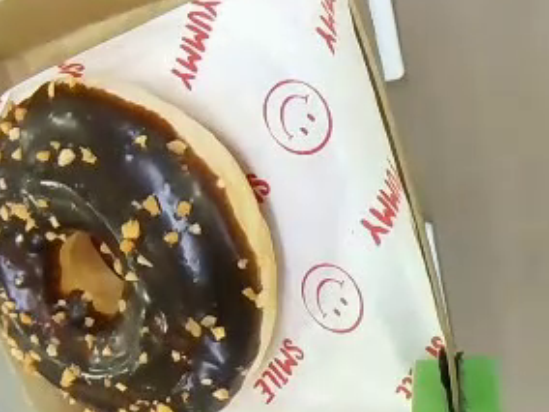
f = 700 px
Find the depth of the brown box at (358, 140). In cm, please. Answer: Somewhere near 14.4 centimetres.
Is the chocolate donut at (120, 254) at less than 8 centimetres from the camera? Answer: nope
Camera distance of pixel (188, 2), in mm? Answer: Close to 157 millimetres.
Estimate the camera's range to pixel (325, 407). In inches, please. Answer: I'd say 6.6 inches.
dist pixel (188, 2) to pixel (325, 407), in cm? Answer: Approximately 10.1 centimetres.
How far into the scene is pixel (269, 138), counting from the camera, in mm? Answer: Looks like 150 millimetres.
